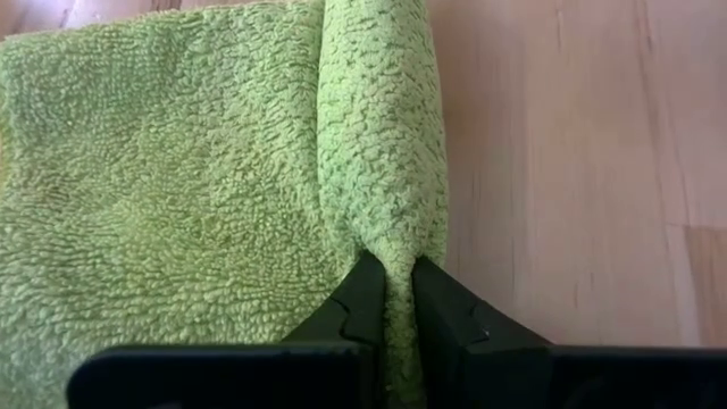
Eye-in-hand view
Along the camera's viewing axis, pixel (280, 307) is 108mm out.
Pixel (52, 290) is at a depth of 112mm.
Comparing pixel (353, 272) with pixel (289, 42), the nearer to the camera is pixel (353, 272).
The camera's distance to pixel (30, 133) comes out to 133mm.
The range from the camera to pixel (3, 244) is 118mm.
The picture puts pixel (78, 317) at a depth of 110mm.
